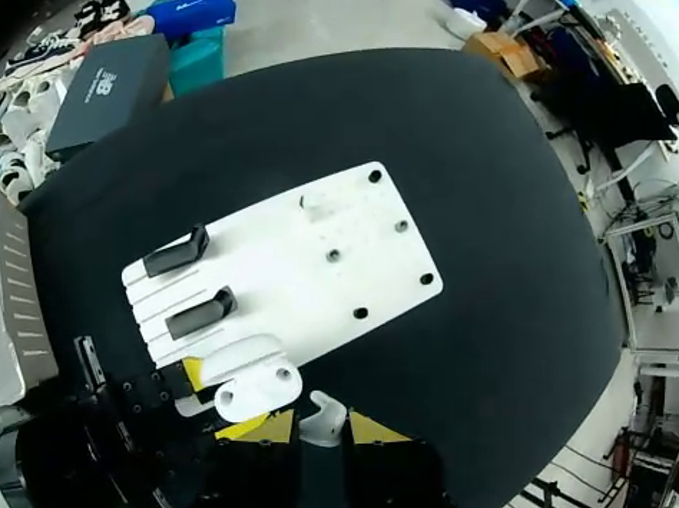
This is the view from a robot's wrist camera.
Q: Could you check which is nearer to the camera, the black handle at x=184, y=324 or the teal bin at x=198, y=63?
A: black handle
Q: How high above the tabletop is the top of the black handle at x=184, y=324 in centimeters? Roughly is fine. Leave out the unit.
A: 4
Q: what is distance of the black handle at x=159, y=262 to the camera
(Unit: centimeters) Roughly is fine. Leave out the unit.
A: 24
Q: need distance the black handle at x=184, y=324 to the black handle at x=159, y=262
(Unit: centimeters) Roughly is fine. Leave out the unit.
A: 6
